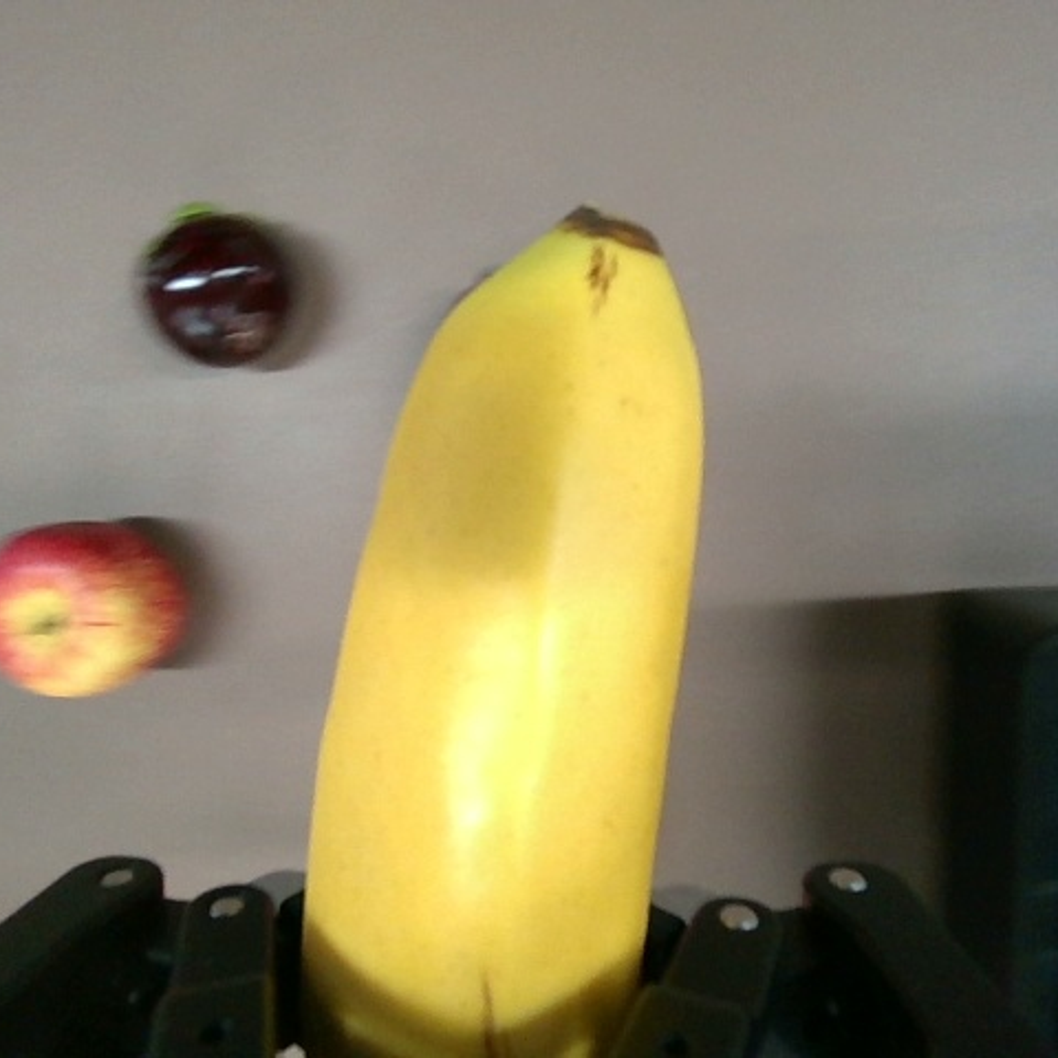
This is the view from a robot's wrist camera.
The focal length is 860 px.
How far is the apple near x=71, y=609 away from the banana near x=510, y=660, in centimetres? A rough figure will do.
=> 30 cm
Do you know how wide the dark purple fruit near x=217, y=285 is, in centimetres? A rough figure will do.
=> 6 cm
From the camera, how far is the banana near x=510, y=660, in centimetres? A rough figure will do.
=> 9 cm
